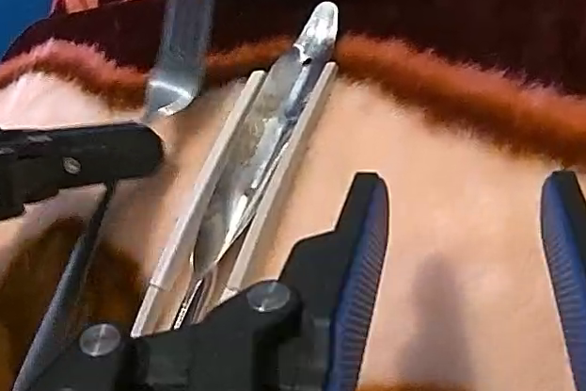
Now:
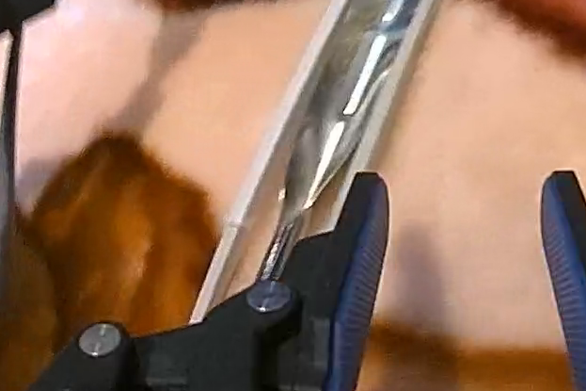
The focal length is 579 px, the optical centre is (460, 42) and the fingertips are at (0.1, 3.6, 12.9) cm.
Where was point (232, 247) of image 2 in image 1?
[153, 306]
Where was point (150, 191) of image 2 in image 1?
[92, 265]
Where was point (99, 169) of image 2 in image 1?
[52, 250]
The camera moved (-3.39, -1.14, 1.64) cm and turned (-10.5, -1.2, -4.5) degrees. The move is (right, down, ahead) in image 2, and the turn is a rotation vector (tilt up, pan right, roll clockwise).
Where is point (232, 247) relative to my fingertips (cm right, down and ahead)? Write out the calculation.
Same point in image 1: (153, 306)
Lens distortion: too large to triangulate
Depth ≈ 14.8 cm
Right of the camera ≈ -6.5 cm
Down from the camera ≈ 5.8 cm
From the fingertips = (right, down, depth) - fingertips = (-6.5, 5.8, 14.8) - (0.1, 3.6, 12.9) = (-6.6, 2.2, 1.9) cm
Between the fingers? no
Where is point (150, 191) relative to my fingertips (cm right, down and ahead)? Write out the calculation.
Same point in image 1: (92, 265)
Lens distortion: too large to triangulate
Depth ≈ 17.0 cm
Right of the camera ≈ -10.5 cm
Down from the camera ≈ 5.0 cm
From the fingertips = (right, down, depth) - fingertips = (-10.5, 5.0, 17.0) - (0.1, 3.6, 12.9) = (-10.6, 1.4, 4.1) cm
Between the fingers? no
